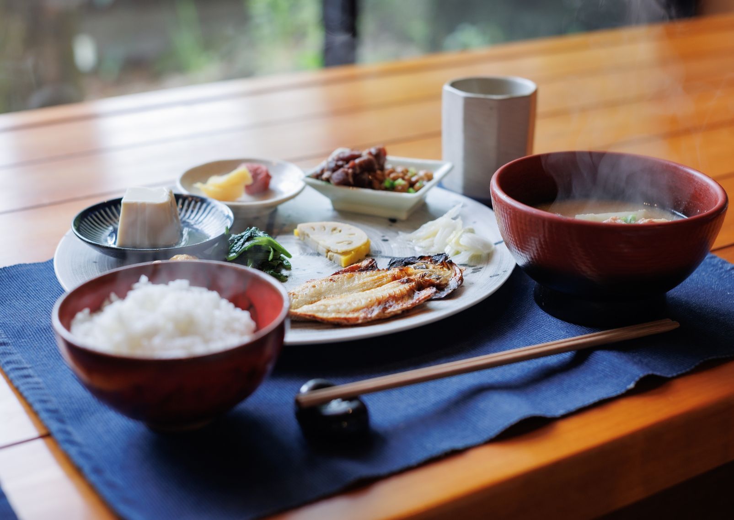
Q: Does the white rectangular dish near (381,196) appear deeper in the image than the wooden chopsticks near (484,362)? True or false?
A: True
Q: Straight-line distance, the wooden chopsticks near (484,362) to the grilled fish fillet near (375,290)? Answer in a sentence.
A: Measured in 3D, the distance from the wooden chopsticks near (484,362) to the grilled fish fillet near (375,290) is 9cm.
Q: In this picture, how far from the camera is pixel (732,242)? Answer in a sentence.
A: The depth of pixel (732,242) is 68cm.
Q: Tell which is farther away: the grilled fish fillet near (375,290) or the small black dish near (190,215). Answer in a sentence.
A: Given the grilled fish fillet near (375,290) and the small black dish near (190,215), the farther one from the lens is the small black dish.
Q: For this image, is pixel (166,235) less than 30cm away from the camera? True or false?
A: False
